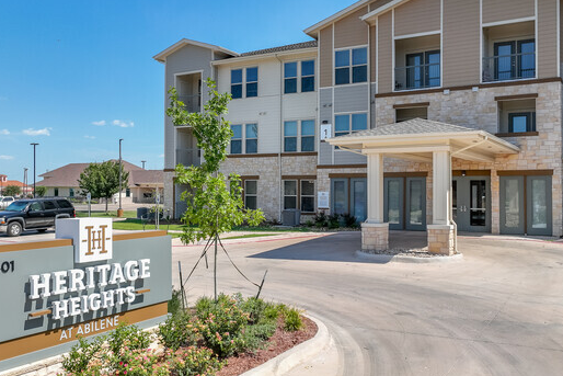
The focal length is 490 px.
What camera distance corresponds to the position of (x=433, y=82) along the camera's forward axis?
24.0m

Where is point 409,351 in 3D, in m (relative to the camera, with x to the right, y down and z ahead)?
(1.82, 2.33, 7.05)

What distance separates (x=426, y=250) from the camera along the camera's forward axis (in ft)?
52.8

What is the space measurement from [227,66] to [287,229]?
1174cm

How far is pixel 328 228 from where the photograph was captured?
24930mm

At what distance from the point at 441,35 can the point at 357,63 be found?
4915mm

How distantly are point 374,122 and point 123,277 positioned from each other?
20.8 meters

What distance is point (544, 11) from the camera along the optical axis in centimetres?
2031

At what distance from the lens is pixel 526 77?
22063mm

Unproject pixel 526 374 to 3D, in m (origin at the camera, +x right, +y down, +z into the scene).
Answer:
(3.03, 2.30, 6.07)

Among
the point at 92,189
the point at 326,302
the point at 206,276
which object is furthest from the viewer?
the point at 92,189

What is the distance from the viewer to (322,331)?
7.61 meters

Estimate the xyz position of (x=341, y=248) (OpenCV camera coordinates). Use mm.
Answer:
(2192, 2204, 18106)

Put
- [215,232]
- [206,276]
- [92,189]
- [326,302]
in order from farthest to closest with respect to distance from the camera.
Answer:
[92,189]
[206,276]
[326,302]
[215,232]

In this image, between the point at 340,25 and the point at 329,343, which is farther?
the point at 340,25

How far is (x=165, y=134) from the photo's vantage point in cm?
3309

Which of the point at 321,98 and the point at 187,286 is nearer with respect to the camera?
the point at 187,286

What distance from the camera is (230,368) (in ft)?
19.9

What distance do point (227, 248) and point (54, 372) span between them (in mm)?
13891

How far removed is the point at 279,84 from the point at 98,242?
80.1 ft

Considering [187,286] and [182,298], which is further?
[187,286]

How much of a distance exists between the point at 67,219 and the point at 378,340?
4.78 metres

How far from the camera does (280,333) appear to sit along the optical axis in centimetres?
746
